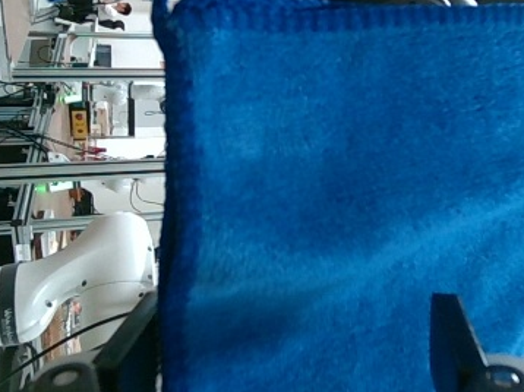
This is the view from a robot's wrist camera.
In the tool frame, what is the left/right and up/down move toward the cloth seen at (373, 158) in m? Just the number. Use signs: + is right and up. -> (+0.020, +0.054)
